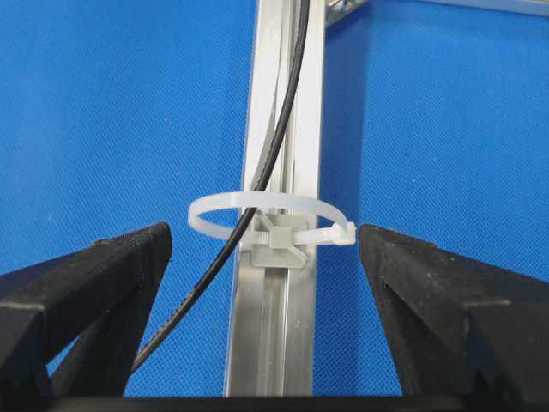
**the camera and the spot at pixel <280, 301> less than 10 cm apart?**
No.

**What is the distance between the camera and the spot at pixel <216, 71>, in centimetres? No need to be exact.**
Approximately 26 cm.

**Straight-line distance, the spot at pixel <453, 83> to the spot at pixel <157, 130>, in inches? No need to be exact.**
Approximately 6 in.

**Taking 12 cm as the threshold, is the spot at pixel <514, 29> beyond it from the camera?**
Yes.

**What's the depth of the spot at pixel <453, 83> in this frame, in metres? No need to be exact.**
Approximately 0.27 m.

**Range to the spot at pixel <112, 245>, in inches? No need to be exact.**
Approximately 5 in.

